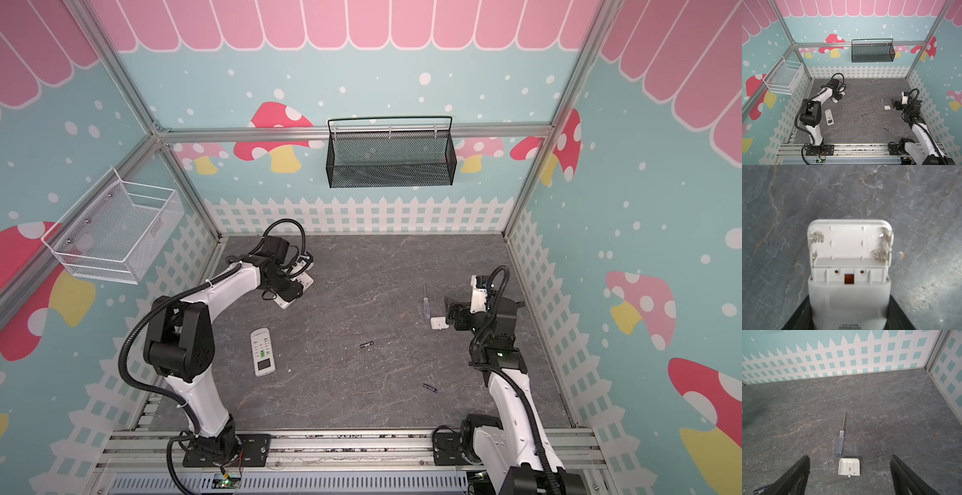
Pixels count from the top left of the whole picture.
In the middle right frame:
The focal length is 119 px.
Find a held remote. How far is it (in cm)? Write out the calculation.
Pixel: (848, 316)
Edges: (807, 282), (891, 282)
Size in pixels = 891 - 807 = 84 px
Physical size: about 5.3 cm
Distance from the camera = focal length * physical size / size in pixels = 119 * 5.3 / 84 = 7.5 cm
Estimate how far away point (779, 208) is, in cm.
17.7
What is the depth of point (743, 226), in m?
0.19
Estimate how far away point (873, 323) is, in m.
0.08
